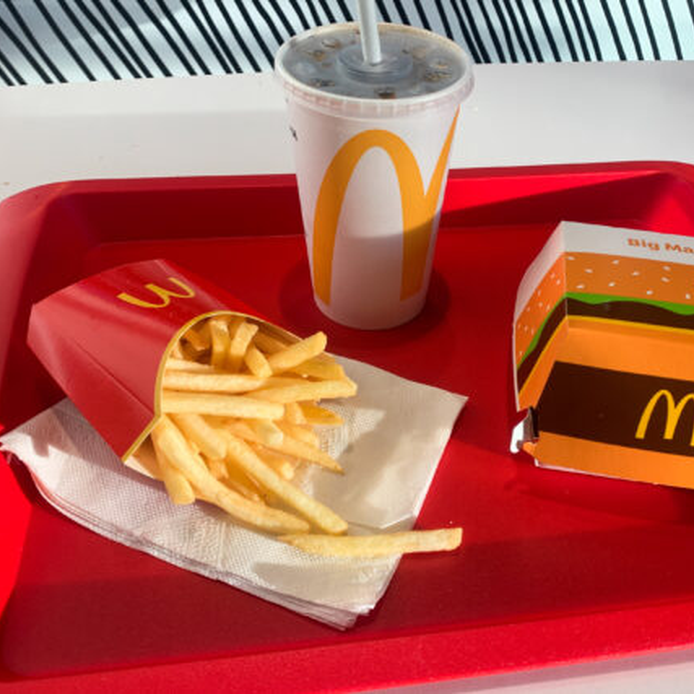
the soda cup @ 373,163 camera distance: 45.2 cm.
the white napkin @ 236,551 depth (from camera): 40.5 cm.
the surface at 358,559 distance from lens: 40.2 cm.
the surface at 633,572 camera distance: 41.9 cm.
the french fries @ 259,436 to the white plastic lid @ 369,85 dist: 16.5 cm.
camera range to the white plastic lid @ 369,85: 44.3 cm.
